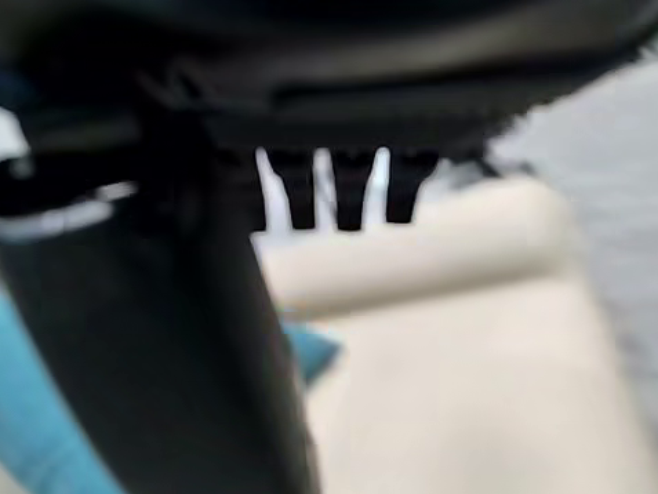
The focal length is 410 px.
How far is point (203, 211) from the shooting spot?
6.3 cm

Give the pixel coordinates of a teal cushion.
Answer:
(4, 438)

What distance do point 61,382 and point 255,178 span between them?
0.051 m

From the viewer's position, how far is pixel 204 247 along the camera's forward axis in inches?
2.51

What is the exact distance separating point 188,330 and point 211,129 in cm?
3.1

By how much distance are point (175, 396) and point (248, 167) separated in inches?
1.70

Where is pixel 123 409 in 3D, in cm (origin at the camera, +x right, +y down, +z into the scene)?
(-3.4, 2.7, 7.1)

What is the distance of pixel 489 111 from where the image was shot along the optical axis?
0.059 metres

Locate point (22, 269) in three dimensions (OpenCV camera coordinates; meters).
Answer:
(-0.041, 0.003, 0.058)

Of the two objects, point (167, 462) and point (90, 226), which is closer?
point (90, 226)

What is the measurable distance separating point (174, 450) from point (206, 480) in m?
0.011

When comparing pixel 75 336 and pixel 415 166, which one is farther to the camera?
pixel 415 166

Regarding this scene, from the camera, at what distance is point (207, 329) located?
6.8cm

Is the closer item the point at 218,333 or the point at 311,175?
the point at 218,333

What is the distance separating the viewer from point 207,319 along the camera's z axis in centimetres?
6.7

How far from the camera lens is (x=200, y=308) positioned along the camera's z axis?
0.065 meters

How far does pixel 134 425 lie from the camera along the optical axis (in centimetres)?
7.3

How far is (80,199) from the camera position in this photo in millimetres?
59
